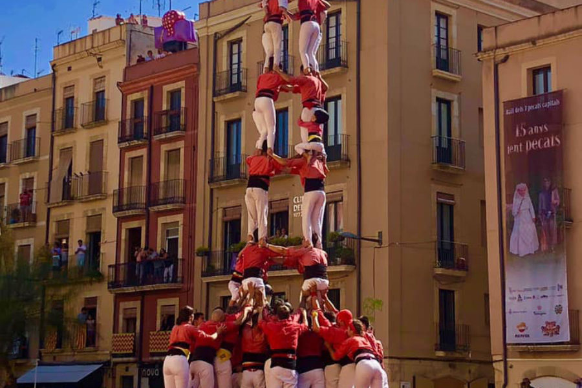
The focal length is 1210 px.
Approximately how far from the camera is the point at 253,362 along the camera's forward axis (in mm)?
22562

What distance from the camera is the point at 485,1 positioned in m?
46.1

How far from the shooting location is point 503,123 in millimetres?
38625

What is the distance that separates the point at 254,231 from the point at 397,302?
17.3 m

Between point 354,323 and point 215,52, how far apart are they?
28.5 metres

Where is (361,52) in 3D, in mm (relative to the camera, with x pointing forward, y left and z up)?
(43281, -2500, 5057)

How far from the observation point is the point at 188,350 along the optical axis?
22750 millimetres

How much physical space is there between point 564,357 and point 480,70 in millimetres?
13361

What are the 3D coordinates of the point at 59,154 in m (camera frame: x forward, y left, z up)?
(55.62, 10.58, 1.82)

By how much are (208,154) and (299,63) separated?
563 cm

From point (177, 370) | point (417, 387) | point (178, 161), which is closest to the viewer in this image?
point (177, 370)

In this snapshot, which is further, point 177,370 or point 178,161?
point 178,161

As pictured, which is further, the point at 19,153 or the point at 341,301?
the point at 19,153

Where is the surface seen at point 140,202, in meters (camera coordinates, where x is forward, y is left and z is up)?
(50.66, 6.30, -0.34)

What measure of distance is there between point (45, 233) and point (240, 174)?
13.3 metres

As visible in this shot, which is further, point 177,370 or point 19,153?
point 19,153

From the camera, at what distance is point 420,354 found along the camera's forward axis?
41.5 m

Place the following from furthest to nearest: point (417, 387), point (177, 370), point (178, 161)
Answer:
1. point (178, 161)
2. point (417, 387)
3. point (177, 370)

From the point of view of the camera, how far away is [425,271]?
42.0 m

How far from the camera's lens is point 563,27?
124ft

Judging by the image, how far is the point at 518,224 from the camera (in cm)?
3738

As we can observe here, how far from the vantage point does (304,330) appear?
22.2m

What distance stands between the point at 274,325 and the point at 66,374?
30.7 m
